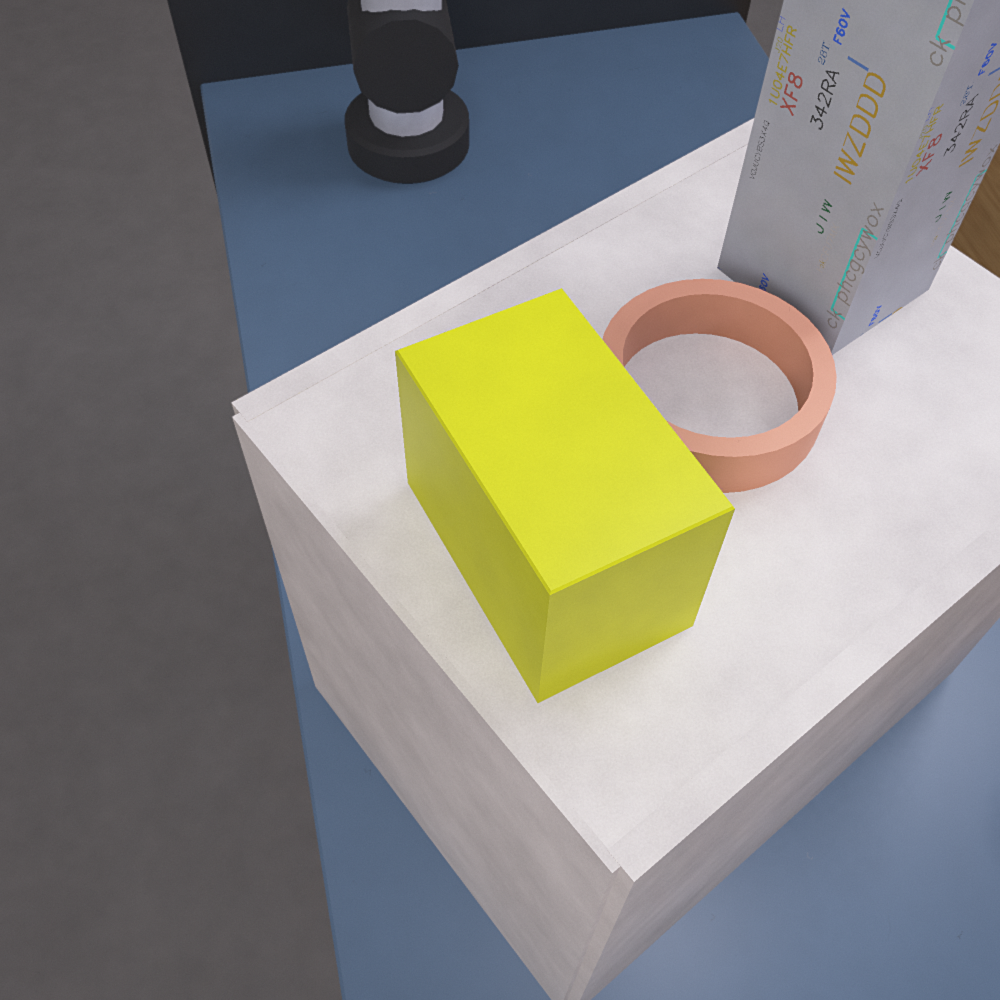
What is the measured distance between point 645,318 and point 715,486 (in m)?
0.139

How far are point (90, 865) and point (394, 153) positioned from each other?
37.33 inches

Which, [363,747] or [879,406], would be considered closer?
[879,406]

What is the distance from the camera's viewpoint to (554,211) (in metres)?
0.902

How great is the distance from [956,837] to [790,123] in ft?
1.382

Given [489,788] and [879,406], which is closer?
[489,788]

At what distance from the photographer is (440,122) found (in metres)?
0.912

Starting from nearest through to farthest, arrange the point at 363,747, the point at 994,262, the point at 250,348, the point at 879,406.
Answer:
1. the point at 879,406
2. the point at 363,747
3. the point at 250,348
4. the point at 994,262

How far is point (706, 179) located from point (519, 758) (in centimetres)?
31.2

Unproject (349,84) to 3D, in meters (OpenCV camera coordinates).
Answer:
(-0.142, -0.393, 0.998)

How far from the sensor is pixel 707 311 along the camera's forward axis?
0.452 m

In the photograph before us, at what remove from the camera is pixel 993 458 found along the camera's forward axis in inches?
16.82

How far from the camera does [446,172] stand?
920 millimetres

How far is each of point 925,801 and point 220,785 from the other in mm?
983

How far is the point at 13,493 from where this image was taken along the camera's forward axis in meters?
1.615

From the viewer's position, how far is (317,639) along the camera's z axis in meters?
0.553

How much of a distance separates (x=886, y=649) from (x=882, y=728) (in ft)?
0.802

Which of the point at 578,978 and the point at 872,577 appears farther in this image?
the point at 578,978

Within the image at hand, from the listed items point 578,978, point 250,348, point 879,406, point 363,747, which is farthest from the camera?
point 250,348

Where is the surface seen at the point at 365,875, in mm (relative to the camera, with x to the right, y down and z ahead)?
(-75, 210, 589)

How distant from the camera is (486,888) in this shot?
53.6cm

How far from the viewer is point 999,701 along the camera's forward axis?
654 millimetres

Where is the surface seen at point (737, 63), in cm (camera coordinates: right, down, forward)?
(23.1, -42.4, 102.7)
